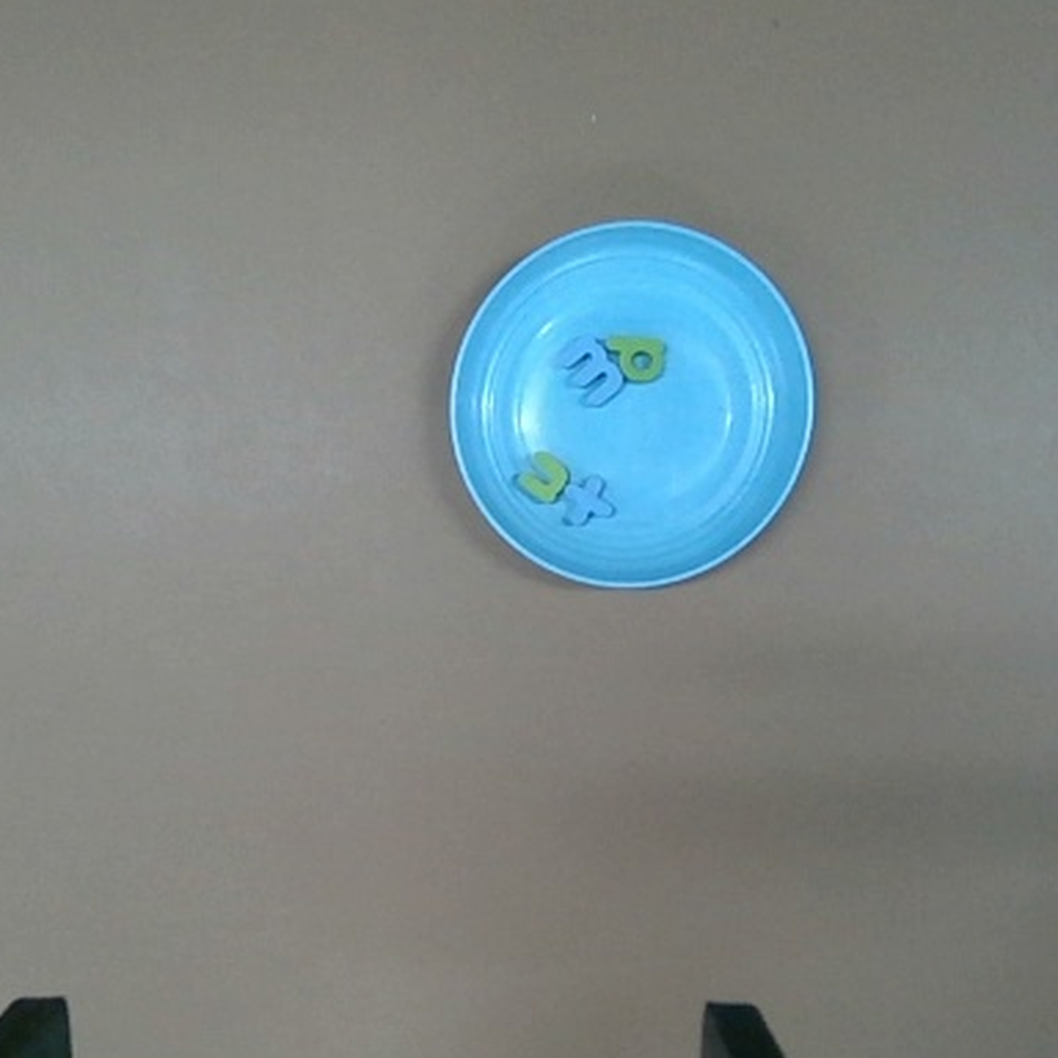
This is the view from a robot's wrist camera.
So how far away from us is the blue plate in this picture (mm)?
~605 millimetres
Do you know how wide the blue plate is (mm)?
~198 millimetres
